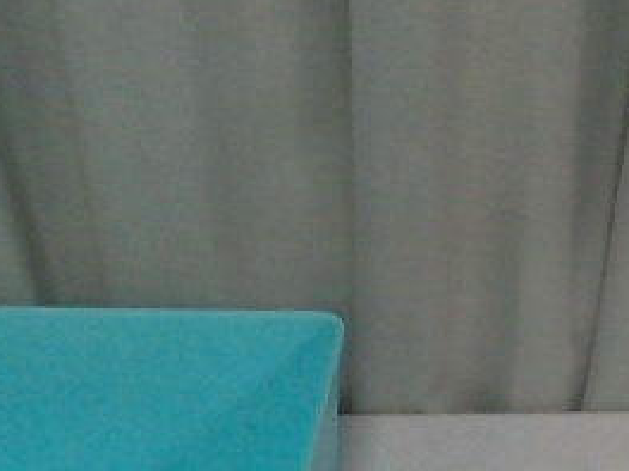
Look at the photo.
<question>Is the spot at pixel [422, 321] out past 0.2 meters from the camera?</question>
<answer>yes</answer>
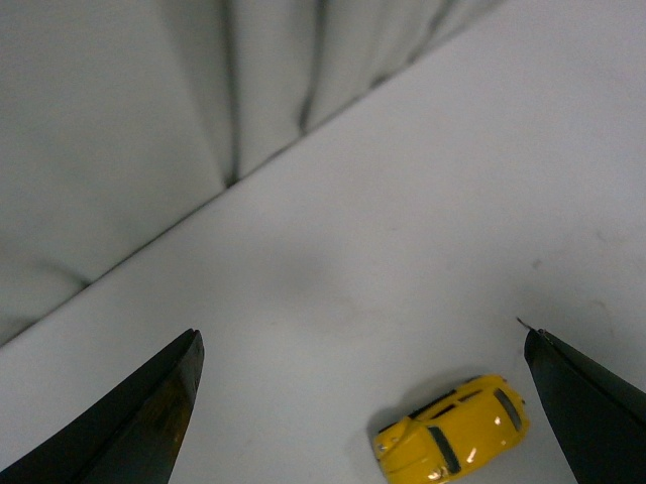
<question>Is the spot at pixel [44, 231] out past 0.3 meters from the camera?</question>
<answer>no</answer>
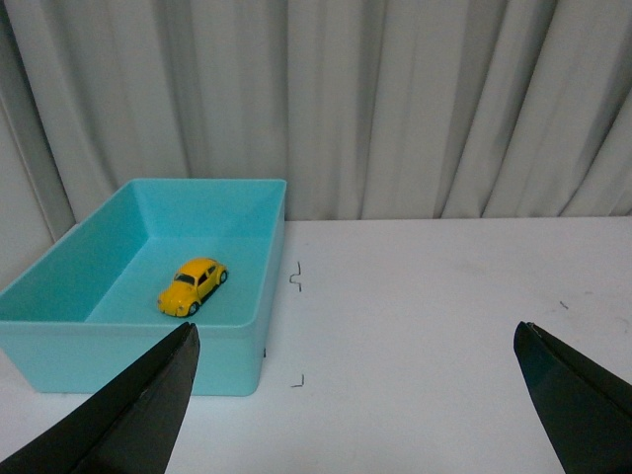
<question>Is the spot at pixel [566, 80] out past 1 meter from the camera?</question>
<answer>no</answer>
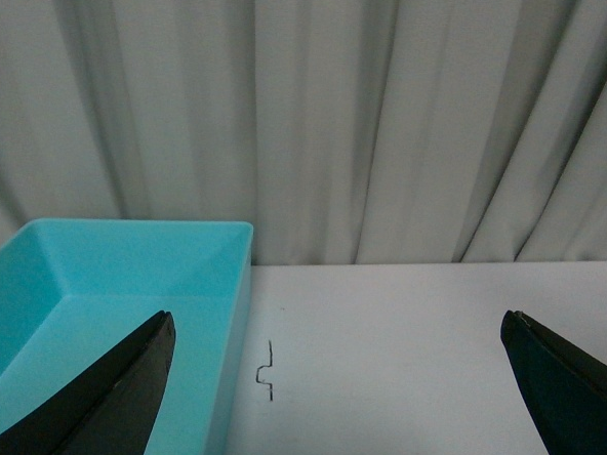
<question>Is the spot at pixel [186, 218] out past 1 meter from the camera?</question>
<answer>no</answer>
